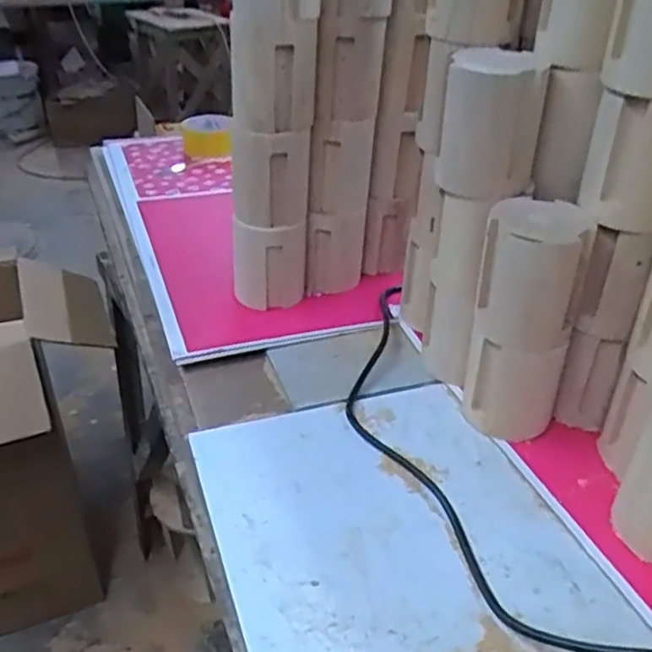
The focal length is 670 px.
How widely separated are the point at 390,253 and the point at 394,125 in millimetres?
158

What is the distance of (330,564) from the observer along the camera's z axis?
0.480m

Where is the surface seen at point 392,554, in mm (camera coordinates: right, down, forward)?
(48, 167, 492)

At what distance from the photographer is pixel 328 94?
69.7 centimetres

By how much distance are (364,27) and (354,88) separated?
2.35 inches

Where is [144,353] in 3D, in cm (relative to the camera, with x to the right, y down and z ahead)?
(-20.8, 3.1, 77.1)

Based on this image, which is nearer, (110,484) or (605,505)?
(605,505)

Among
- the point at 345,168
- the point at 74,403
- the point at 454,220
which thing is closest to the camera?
the point at 454,220

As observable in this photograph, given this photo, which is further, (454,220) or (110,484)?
(110,484)

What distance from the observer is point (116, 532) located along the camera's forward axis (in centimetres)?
140.1

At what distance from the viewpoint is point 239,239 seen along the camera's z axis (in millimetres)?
739

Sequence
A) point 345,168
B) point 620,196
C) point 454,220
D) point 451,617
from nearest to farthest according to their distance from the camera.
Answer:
point 451,617, point 620,196, point 454,220, point 345,168

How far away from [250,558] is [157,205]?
2.376 ft

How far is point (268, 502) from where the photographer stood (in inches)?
20.79

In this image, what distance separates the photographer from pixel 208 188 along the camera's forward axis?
3.665 ft

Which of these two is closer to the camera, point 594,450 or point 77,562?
point 594,450

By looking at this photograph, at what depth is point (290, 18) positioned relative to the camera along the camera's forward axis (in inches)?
25.14

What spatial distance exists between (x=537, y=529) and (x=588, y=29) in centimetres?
38.2

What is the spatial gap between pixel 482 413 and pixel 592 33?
12.65 inches

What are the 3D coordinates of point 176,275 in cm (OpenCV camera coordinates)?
(-24.3, -8.2, 109.4)

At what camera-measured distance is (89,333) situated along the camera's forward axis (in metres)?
1.187

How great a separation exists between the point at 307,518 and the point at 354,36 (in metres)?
0.469

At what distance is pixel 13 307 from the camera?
1121 mm
